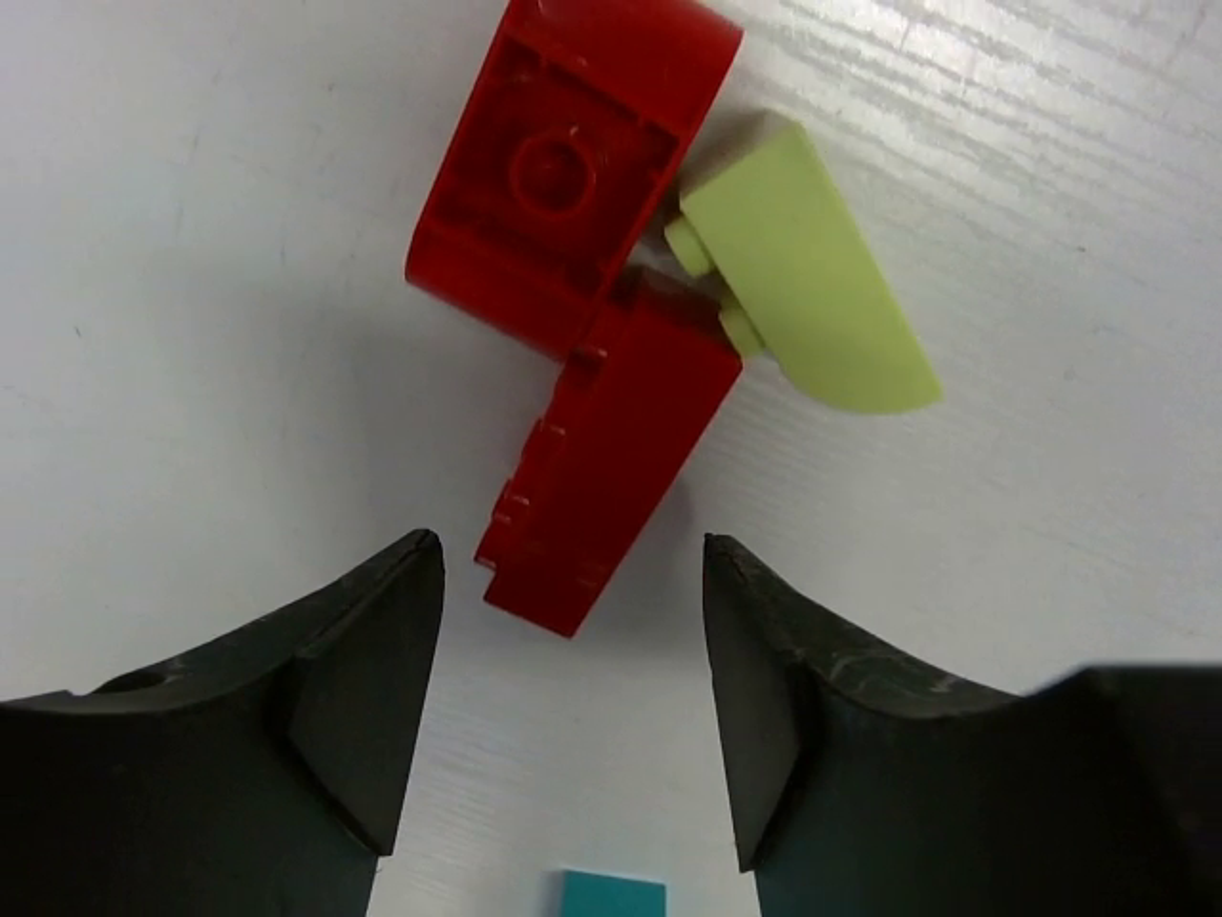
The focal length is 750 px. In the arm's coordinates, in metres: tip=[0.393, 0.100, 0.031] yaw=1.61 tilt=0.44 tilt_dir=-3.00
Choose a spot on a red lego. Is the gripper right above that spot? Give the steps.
Red lego: at (592, 96)
Spot straight below the gripper: (569, 549)
Offset right in the picture ≈ 0.006 m
Offset up in the picture ≈ 0.082 m
Picture right, in the arm's axes = (cos(yaw), sin(yaw)) = (cos(1.61), sin(1.61)) = (-0.039, 0.999)
Picture up, in the arm's axes = (-sin(yaw), cos(yaw)) = (-0.999, -0.039)
Move = offset right · picture right + offset up · picture up = 0.006 · (-0.039, 0.999) + 0.082 · (-0.999, -0.039) = (-0.082, 0.003) m
Target = tip + move = (0.393, 0.100) + (-0.082, 0.003) = (0.311, 0.103) m
Distance to move = √((-0.082)² + 0.003²) = 0.082 m
Lined up (within 0.02 m)? 0.082 ≥ 0.02, so no
